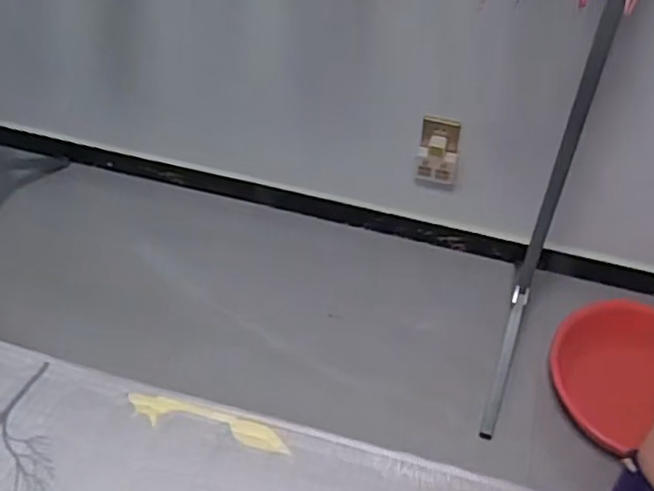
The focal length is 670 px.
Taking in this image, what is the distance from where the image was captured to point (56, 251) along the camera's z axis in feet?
5.515

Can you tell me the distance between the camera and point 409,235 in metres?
1.673

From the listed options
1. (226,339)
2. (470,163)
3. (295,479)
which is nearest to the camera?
(295,479)

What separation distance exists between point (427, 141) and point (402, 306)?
42.4 centimetres

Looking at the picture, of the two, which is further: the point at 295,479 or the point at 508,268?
the point at 508,268

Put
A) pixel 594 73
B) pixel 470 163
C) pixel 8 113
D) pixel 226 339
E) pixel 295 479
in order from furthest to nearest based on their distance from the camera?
1. pixel 8 113
2. pixel 226 339
3. pixel 470 163
4. pixel 594 73
5. pixel 295 479

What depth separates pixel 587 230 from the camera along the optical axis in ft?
4.296

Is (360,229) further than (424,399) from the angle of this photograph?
Yes

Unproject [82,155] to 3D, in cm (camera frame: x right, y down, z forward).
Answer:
(-70.3, -26.9, 198.5)

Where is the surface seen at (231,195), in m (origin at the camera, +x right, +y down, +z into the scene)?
(-0.247, -0.138, 1.790)

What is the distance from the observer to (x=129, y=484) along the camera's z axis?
0.784 meters

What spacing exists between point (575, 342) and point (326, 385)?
1.853 ft

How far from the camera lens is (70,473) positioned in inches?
31.18

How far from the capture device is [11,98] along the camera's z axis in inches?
69.75

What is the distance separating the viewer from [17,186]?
172.1cm

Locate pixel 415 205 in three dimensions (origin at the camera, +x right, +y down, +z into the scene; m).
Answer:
(0.219, -0.102, 1.625)

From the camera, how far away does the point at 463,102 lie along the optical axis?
1.328 metres

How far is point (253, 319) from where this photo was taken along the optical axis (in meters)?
1.660

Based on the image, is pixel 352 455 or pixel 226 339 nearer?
pixel 352 455

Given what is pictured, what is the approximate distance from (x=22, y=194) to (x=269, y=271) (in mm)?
637

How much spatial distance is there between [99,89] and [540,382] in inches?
49.33

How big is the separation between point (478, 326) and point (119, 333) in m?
0.857

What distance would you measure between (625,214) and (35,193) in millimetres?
1371
